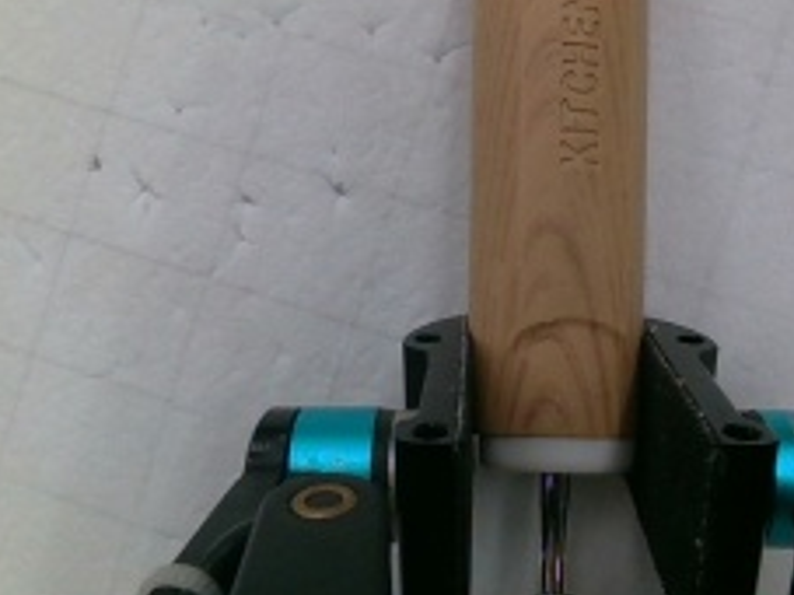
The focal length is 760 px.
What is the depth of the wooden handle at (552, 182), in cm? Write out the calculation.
Physical size ≈ 1.8 cm
Edges: (479, 181), (643, 184)
Size in pixels = √((643 − 479)² + (184 − 181)²) = 164 px
Distance = focal length × physical size ÷ size in pixels = 760 × 1.8 ÷ 164 = 8.3 cm
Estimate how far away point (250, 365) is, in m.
0.11
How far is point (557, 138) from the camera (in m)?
0.08
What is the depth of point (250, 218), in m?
0.11
